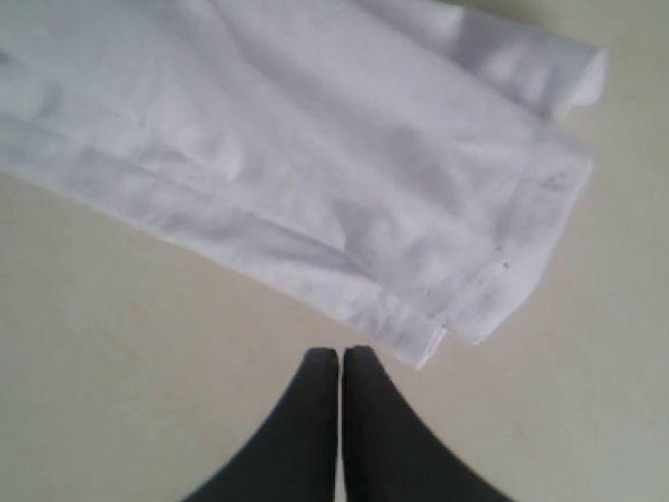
Need depth of the spot at (368, 193) from the camera. 25.3 centimetres.
Estimate depth: the spot at (576, 299). 24.8 centimetres.
Who's closer to the camera, the spot at (245, 491) or the spot at (337, 105)? The spot at (245, 491).
Say the depth of the spot at (485, 17). 25.3 centimetres.
Report the depth value at the spot at (236, 318). 25.4 centimetres.
Please estimate how far the spot at (576, 299) lies from the spot at (368, 193). 10.3 centimetres.
I'd like the distance from the camera to the spot at (645, 268). 24.7 centimetres.
